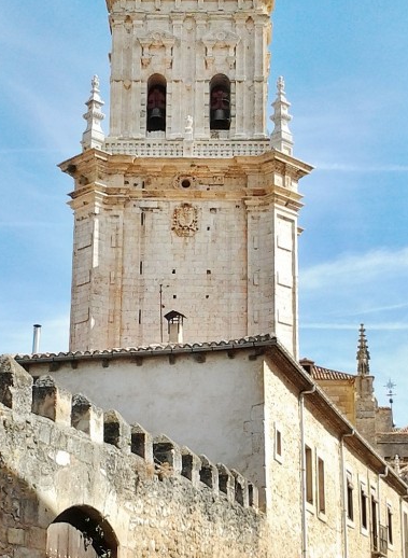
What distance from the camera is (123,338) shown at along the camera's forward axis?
29.0 m

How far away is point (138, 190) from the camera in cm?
3036

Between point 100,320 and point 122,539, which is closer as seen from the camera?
point 122,539

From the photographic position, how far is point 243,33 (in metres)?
33.6

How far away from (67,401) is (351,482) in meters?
14.0

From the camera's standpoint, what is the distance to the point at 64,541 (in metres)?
8.66

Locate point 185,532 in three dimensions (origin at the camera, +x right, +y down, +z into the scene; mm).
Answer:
(-228, 3142, 11309)

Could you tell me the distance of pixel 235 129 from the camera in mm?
32185

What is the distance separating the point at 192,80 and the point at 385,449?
2157 cm

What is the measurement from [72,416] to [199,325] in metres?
20.0

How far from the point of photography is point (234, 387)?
1509 cm

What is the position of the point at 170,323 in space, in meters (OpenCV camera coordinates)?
(-0.80, 1.08, 22.36)

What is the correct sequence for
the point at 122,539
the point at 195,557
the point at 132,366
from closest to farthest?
the point at 122,539 → the point at 195,557 → the point at 132,366

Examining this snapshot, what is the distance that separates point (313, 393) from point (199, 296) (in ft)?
40.2

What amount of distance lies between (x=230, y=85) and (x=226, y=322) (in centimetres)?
897

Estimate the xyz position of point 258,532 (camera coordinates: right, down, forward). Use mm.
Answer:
(851, 3927, 14126)

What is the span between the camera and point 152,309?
2933cm

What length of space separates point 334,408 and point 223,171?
13.5 m

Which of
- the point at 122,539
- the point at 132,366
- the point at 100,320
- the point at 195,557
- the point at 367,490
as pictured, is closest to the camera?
the point at 122,539

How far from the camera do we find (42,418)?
27.1ft

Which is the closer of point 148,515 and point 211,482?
point 148,515

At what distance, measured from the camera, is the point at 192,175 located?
100 ft
